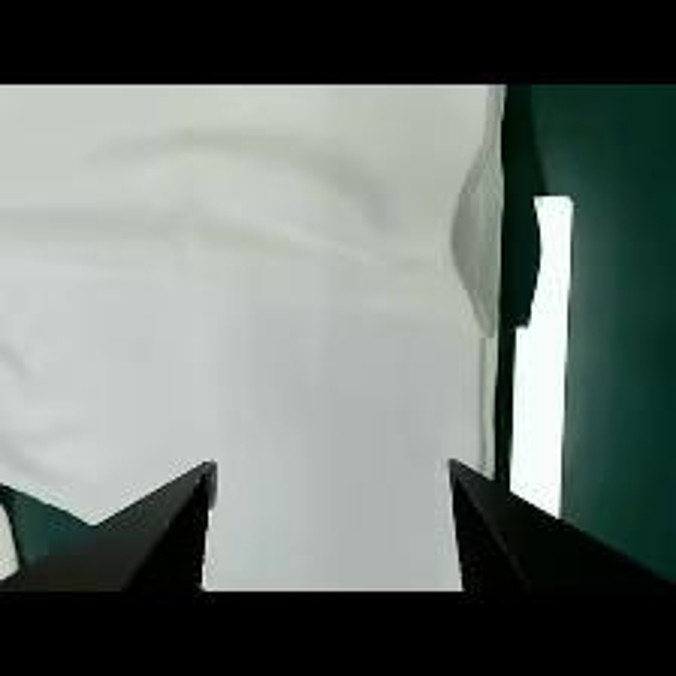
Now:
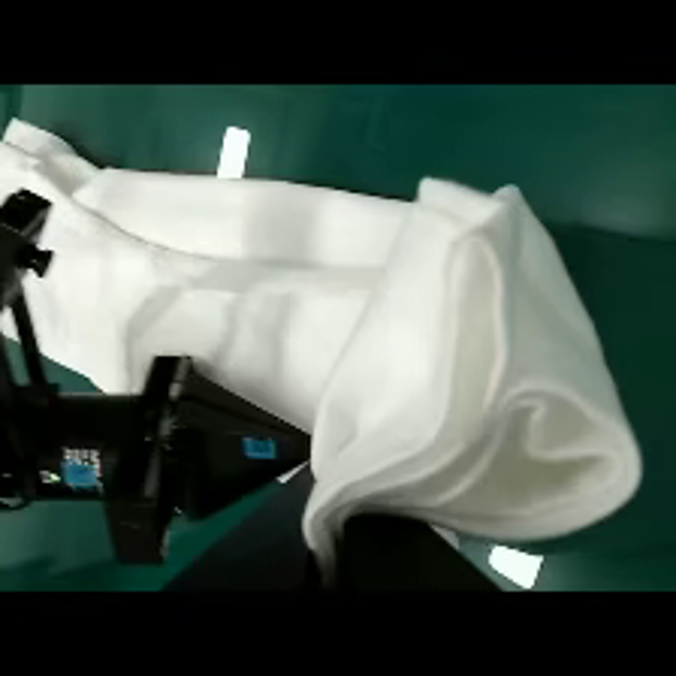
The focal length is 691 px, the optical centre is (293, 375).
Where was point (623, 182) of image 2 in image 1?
out of view
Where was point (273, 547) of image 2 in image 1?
on the gripper
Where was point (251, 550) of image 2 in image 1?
on the gripper
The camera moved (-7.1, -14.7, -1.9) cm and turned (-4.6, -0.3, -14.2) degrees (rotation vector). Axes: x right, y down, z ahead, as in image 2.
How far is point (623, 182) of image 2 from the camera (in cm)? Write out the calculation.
In image 1: out of view, so can't triangulate
Depth by eye ≈ 27.6 cm
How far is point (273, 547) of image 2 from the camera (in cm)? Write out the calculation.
In image 1: it moves with the camera, so can't triangulate
Depth by eye ≈ 11.7 cm
